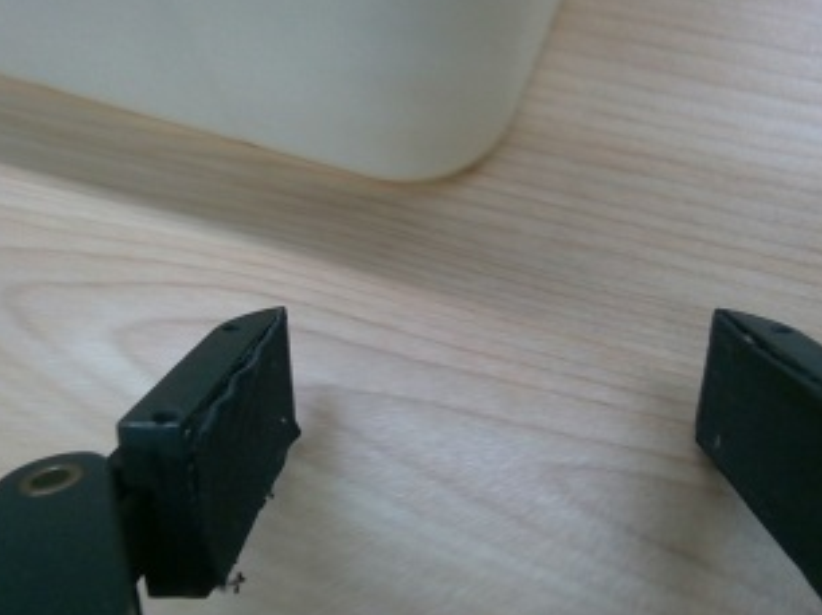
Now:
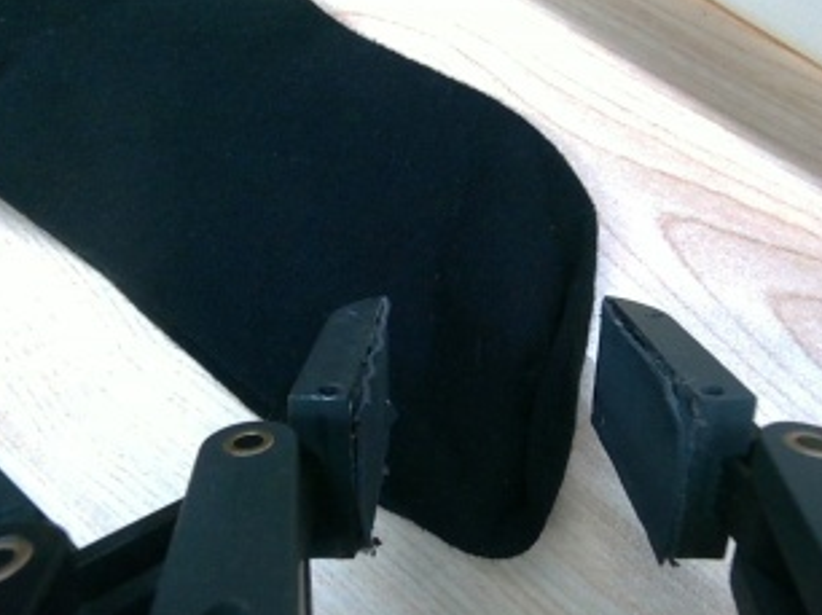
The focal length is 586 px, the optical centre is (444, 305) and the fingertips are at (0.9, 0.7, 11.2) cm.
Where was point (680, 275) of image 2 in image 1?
[22, 339]
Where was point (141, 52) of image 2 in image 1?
out of view
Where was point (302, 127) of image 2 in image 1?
out of view
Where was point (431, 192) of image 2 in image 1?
out of view
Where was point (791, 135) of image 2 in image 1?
[144, 183]
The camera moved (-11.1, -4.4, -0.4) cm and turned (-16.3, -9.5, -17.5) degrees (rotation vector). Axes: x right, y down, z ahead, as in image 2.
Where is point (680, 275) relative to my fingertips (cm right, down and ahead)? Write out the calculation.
Same point in image 1: (22, 339)
Lens distortion: small
Corrected for the turn = (22, 339) rotated by (16.3, 9.5, 17.5) degrees = (170, 67)
Parallax in x = 170 − 680 = -510 px
Pixels from centre = 170 − 444 = -274 px
Depth = (focal length × move right − pixels from centre × move ahead) / parallax = (586 × (-11.1) − (-274) × (-0.4)) / (-510) = (-6504.6 − 109.6) / (-510) = -6614.2 / (-510) = 13.0 cm
Right of the camera = (x − centre x) × depth / focal length = (680 − 444) × 13.0 / 586 = 5.2 cm
Down from the camera = (y − centre y) × depth / focal length = (275 − 305) × 13.0 / 586 = -0.7 cm
Offset = (right, down, depth) − fingertips = (5.2, -0.7, 13.0) − (0.9, 0.7, 11.2) = (4.3, -1.4, 1.8) cm
Between the fingers? no
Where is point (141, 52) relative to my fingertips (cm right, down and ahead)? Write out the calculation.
Same point in image 1: out of view, so can't triangulate
Estimated depth ≈ 14.9 cm
Right of the camera = (x − centre x) × depth / focal length = (141 − 444) × 14.9 / 586 = -7.7 cm
Down from the camera = (y − centre y) × depth / focal length = (52 − 305) × 14.9 / 586 = -6.4 cm
Offset = (right, down, depth) − fingertips = (-7.7, -6.4, 14.9) − (0.9, 0.7, 11.2) = (-8.6, -7.1, 3.7) cm
Between the fingers? no
